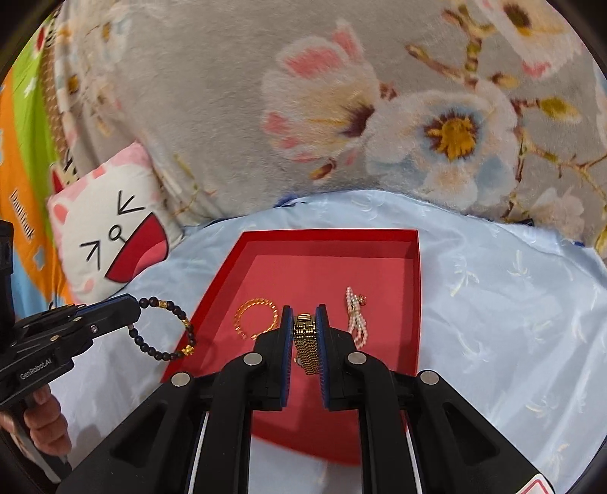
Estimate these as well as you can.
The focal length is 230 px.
How far away does pixel <302, 323> sit from the point where this was shot? Reply in plain English. Relative to the camera, pixel <302, 323> sits at a depth of 122 millimetres.
Please tell me whether pixel <210, 262> or the grey floral plush blanket at <213, 95> is farther from the camera. Reply in plain English. Out of pixel <210, 262> and the grey floral plush blanket at <213, 95>, the one further from the camera is pixel <210, 262>.
